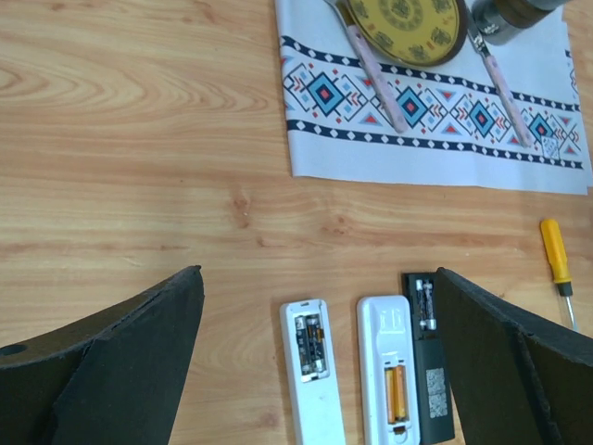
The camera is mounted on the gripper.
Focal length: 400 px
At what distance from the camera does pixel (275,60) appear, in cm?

37.3cm.

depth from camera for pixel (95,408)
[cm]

Looks like 8.0cm.

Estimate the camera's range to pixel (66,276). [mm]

I'd say 290mm.

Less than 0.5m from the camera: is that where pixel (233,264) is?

yes

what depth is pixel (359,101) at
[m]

Maybe 0.391m.

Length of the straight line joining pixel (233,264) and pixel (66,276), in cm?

11.8cm

